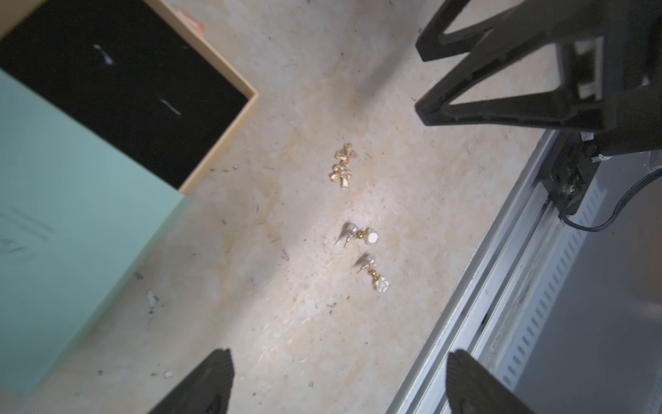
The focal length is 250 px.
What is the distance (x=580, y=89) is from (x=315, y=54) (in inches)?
5.57

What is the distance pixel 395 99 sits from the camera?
7.94 inches

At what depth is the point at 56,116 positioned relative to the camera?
0.10 meters

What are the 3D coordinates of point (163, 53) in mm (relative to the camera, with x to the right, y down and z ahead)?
(-77, -66, 120)

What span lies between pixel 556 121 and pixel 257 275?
0.17m

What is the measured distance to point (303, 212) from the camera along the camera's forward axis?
0.17m

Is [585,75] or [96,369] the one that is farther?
[96,369]

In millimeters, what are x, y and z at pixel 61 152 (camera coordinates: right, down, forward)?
(-102, -19, 97)

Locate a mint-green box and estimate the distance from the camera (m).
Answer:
(37, 208), 0.094 m

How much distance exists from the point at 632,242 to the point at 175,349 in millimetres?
571

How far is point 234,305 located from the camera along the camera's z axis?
0.514ft

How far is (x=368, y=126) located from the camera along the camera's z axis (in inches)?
7.58

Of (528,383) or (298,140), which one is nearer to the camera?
(298,140)

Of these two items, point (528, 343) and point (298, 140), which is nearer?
point (298, 140)

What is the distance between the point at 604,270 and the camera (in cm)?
33.5

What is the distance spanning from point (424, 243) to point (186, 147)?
0.606ft

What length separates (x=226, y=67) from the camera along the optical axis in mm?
126

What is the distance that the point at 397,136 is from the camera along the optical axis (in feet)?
0.67
